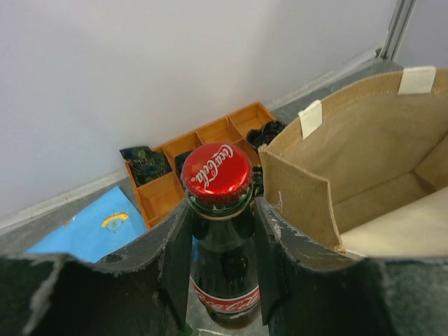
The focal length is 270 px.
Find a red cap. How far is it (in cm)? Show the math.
Pixel: (217, 171)
Edges: (183, 169), (251, 178)
Apparent size = √((251 − 183)² + (178 − 169)²) = 69 px
Physical size ≈ 2.9 cm
Depth = focal length × physical size ÷ apparent size = 270 × 2.9 ÷ 69 = 11.3 cm
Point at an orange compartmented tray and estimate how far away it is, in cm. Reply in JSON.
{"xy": [159, 195], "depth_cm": 58.4}
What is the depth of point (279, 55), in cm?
61.7
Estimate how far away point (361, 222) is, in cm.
48.9
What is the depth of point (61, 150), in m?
0.54
